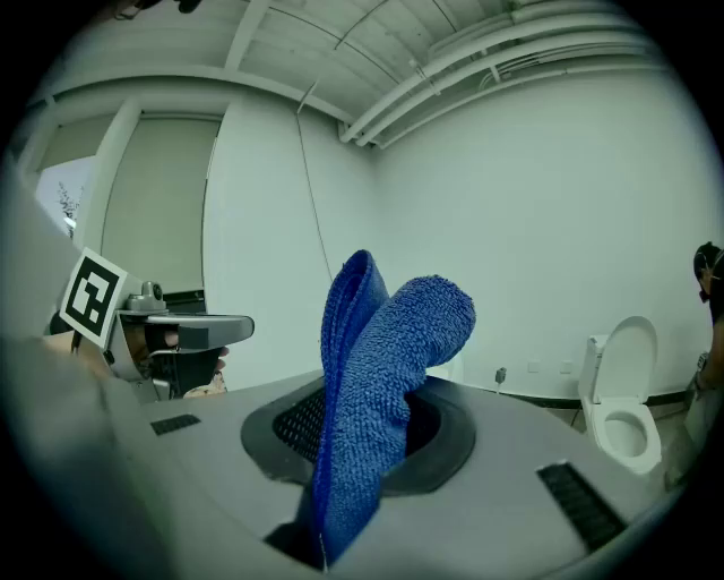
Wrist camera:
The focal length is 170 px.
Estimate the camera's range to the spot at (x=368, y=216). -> I'd say 1.624 metres.
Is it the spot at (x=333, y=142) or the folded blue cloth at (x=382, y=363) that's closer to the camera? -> The folded blue cloth at (x=382, y=363).
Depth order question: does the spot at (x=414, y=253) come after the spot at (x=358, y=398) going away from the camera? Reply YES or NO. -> YES
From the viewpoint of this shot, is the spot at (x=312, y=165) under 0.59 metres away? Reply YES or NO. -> NO
